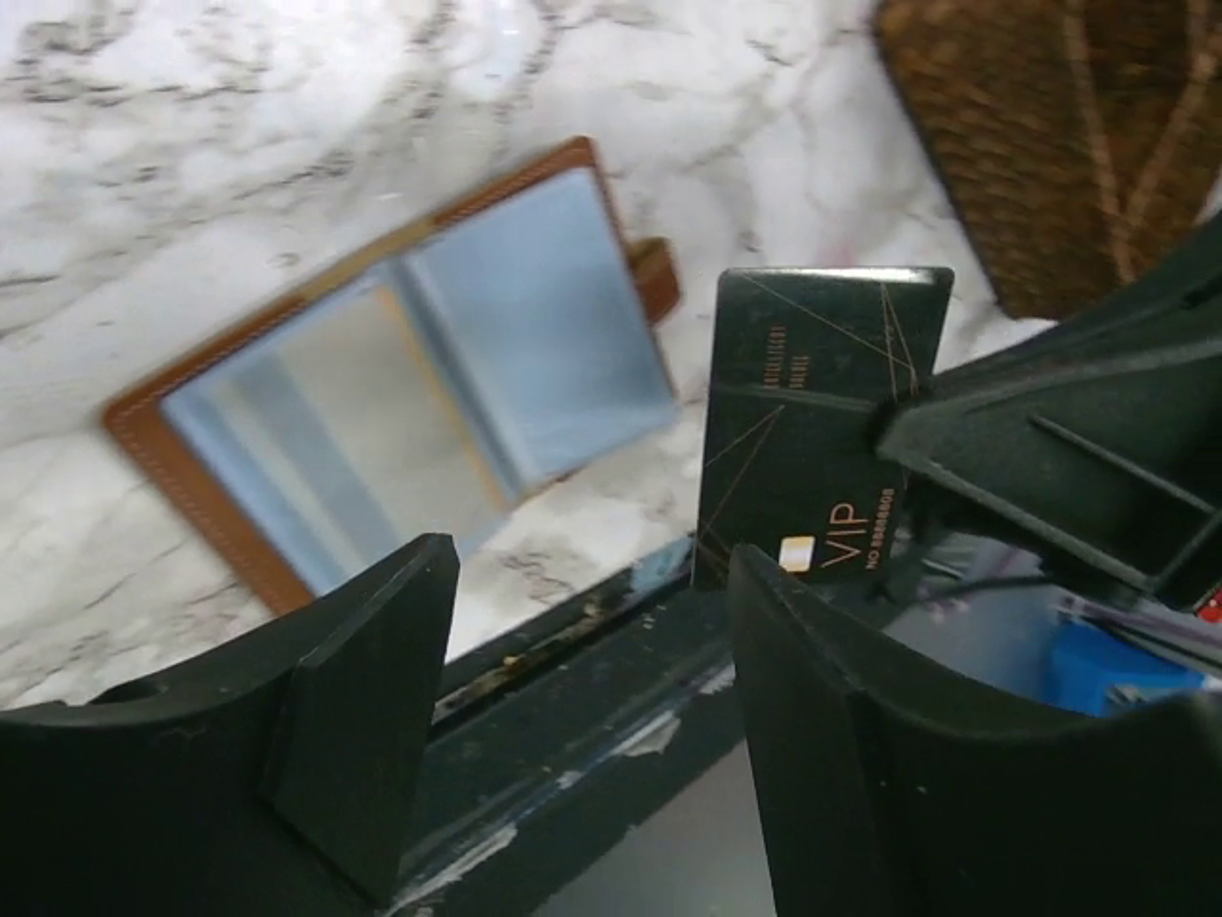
- Moving the center of a region of interest from the dark card located at (812, 344) over to the wallet located at (472, 354), is the horizontal move to the right or left?
- Left
- Would pushing the wallet located at (472, 354) away from the dark card located at (812, 344) send it rightward in this image?
- No
